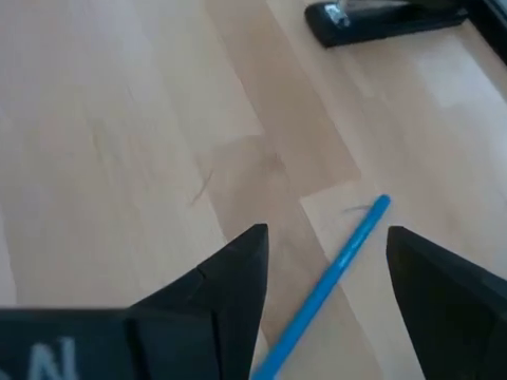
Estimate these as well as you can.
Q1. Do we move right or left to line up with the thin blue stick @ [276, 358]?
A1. left

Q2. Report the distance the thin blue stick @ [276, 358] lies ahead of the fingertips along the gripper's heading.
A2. about 2.3 centimetres

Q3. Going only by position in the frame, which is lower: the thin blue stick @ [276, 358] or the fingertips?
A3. the thin blue stick @ [276, 358]

